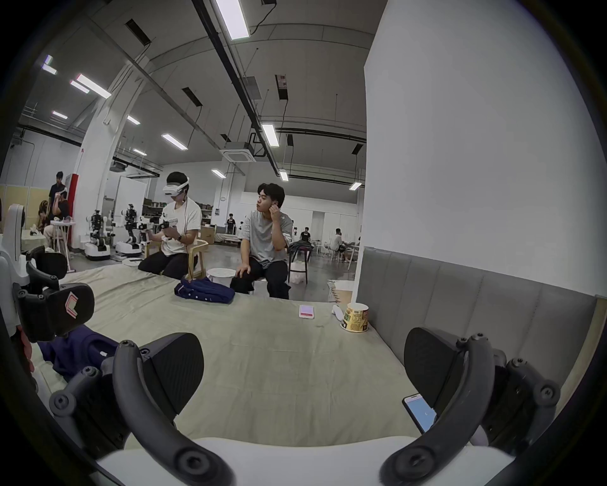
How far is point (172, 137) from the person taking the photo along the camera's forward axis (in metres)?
3.924

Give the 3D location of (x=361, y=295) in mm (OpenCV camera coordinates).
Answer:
(339, 301, 989)

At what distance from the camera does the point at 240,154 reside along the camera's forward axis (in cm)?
527.8

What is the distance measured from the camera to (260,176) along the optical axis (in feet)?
27.728

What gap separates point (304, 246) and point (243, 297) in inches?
89.93

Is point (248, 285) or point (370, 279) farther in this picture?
point (248, 285)

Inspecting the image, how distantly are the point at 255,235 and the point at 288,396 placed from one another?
1315 millimetres

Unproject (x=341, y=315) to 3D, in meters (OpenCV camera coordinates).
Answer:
(0.195, 0.368, 0.866)

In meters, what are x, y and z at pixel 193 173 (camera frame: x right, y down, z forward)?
(-6.002, -3.818, 8.119)

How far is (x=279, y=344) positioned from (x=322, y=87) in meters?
6.038

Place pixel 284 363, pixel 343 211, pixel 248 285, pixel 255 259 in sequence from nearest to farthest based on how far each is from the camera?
pixel 284 363
pixel 248 285
pixel 255 259
pixel 343 211

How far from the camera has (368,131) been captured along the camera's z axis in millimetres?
1441

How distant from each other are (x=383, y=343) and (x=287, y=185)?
8.398 meters

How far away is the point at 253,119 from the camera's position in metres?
3.722

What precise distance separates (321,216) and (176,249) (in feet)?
23.926

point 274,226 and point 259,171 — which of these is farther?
point 259,171

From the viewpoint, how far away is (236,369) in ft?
1.365

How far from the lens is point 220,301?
86.6 centimetres

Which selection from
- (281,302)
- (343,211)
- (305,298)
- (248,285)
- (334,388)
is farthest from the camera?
(343,211)

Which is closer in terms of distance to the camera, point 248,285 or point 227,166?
point 248,285

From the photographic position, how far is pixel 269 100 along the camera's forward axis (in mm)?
4693

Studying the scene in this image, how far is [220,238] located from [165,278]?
7.275m

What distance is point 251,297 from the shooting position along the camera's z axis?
40.01 inches
